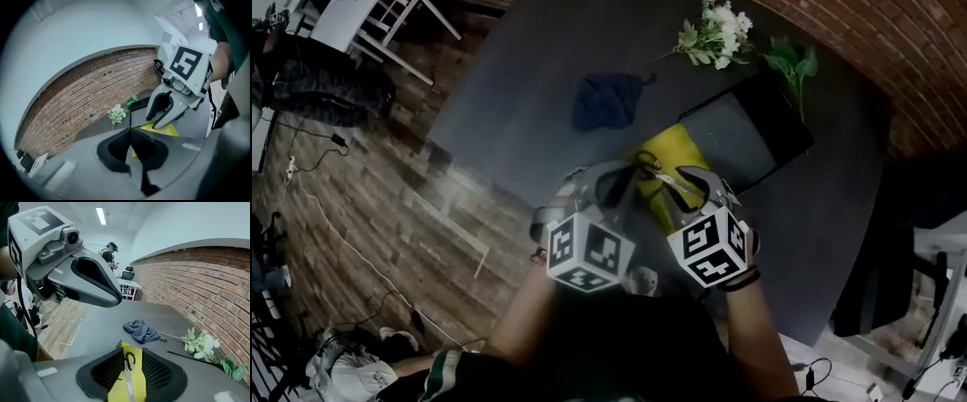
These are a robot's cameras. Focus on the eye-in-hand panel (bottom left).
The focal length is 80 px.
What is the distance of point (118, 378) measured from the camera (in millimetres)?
159

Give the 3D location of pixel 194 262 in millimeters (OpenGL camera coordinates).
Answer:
(650, 397, -541)

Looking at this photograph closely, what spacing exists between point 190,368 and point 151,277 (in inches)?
59.80

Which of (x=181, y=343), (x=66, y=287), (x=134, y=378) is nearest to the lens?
(x=66, y=287)

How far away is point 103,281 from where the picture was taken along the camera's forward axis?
0.136 meters

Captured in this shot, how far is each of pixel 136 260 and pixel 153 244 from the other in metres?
1.496

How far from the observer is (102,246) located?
11.912ft

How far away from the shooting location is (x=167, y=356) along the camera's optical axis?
0.238 m

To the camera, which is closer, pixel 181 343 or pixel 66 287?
pixel 66 287

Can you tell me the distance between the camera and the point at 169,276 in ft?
3.058

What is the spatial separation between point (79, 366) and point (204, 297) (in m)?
0.853

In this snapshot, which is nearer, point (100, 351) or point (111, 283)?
point (111, 283)

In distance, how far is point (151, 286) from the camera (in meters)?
1.426

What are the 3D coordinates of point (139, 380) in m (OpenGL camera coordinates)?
(0.037, -0.224, -0.154)

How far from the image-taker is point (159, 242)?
101.5cm

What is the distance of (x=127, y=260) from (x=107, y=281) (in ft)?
14.059

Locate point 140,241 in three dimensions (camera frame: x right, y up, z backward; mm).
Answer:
(448, 1988, -2214)

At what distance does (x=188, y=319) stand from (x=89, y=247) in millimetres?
4934

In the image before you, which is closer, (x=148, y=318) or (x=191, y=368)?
(x=191, y=368)

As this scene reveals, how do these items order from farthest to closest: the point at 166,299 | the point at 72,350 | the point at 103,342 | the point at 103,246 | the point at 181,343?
the point at 103,246 → the point at 166,299 → the point at 181,343 → the point at 103,342 → the point at 72,350

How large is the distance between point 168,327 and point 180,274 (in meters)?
0.660

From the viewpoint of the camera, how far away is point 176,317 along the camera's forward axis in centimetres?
56.2

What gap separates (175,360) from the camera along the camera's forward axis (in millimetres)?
219
